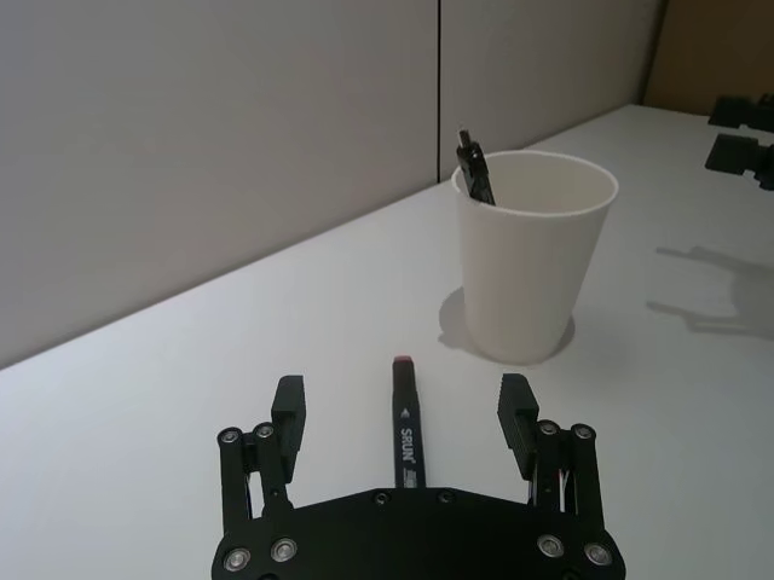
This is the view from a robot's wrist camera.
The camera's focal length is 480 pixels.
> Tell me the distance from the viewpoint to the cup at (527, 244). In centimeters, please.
The depth is 23.8 cm.
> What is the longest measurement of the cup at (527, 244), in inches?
I'd put the cup at (527, 244) at 5.0 in.
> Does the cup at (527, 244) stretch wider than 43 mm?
Yes.
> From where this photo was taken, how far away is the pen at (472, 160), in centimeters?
Somewhere near 22.5 cm.
